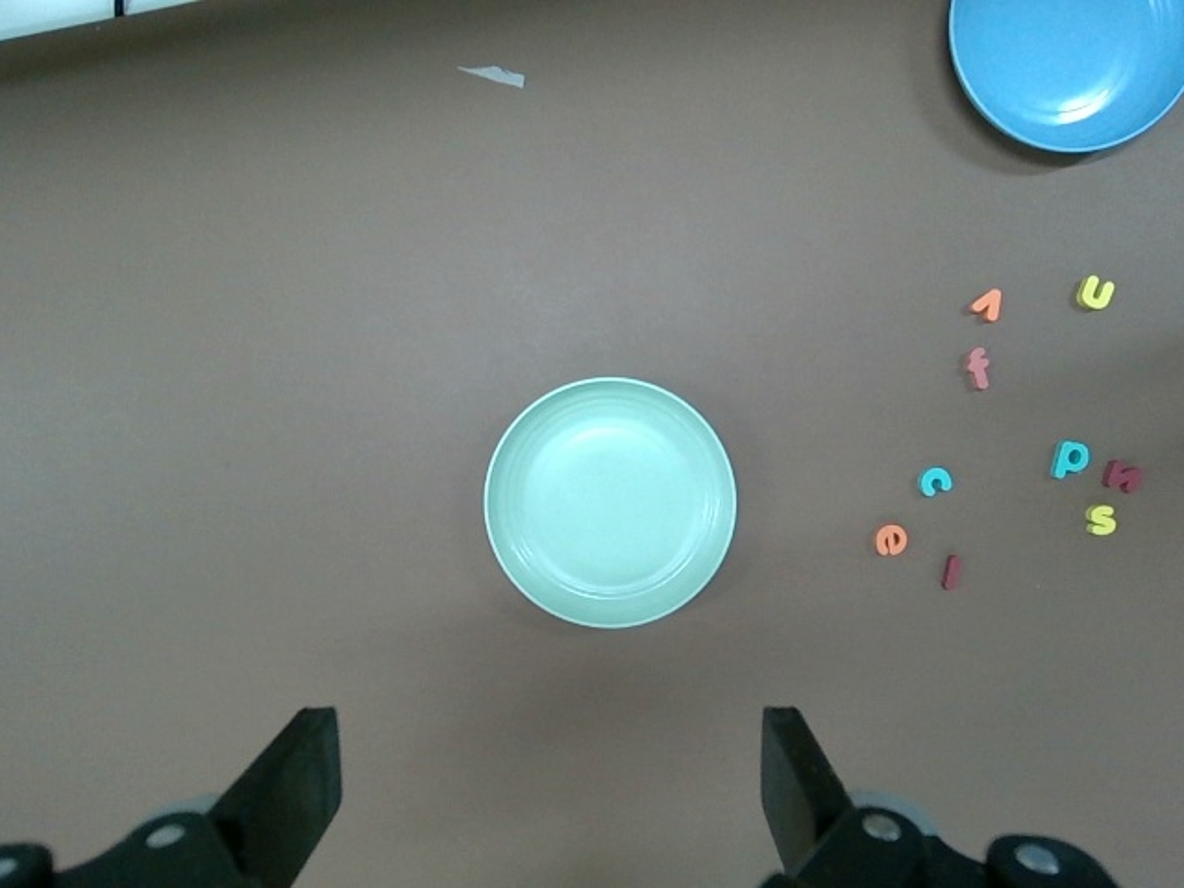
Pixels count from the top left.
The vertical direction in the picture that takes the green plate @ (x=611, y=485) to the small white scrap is up.
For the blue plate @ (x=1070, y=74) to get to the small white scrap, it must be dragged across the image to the left.
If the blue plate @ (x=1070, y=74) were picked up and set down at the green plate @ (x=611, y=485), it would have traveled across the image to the left.
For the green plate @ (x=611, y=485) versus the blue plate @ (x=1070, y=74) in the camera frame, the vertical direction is down.
